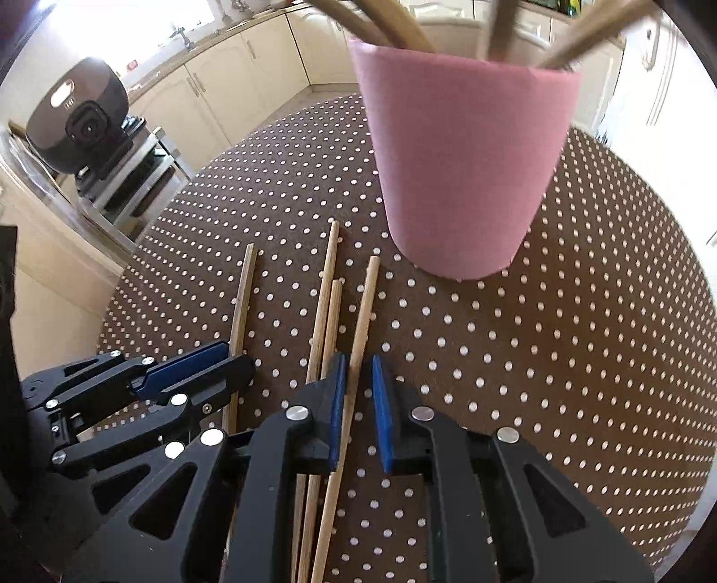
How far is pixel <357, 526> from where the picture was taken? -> 8.9 cm
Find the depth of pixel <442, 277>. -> 13.4 cm
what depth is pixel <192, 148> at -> 111.2 cm
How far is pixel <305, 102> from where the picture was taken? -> 157.2 cm
